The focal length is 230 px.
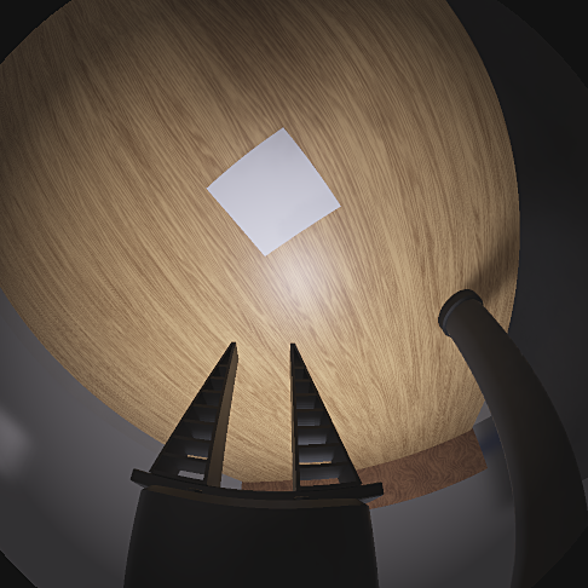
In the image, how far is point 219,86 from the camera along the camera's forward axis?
0.568ft

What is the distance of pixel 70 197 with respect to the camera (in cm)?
21.6

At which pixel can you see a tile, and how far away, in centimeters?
[274,192], 24.2 centimeters

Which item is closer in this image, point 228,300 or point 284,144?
point 284,144

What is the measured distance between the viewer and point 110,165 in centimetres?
20.5

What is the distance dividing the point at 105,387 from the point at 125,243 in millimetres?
498

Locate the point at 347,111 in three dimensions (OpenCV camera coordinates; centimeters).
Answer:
(6.0, -19.7, 19.4)

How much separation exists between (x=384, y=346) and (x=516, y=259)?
11.84 inches

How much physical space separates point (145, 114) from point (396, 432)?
0.90 metres

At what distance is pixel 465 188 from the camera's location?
0.23 m

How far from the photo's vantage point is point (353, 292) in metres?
0.32

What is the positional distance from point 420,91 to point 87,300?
60.6 centimetres

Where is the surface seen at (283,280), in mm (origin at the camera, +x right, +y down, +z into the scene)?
(-13, -18, 304)

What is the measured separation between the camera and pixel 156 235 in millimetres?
264

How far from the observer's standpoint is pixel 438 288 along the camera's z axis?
12.23 inches

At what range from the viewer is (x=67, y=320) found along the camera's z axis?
1.120 ft

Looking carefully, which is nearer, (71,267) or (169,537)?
(169,537)

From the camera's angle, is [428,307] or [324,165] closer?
[324,165]
